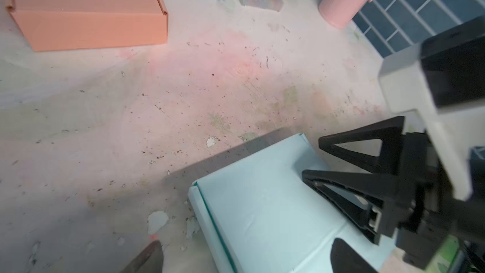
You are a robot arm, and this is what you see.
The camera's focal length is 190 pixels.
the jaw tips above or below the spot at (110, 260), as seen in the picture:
above
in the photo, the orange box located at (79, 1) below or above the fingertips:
above
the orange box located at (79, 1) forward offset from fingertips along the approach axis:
20 cm
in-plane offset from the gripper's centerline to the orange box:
left by 19 cm / up by 12 cm
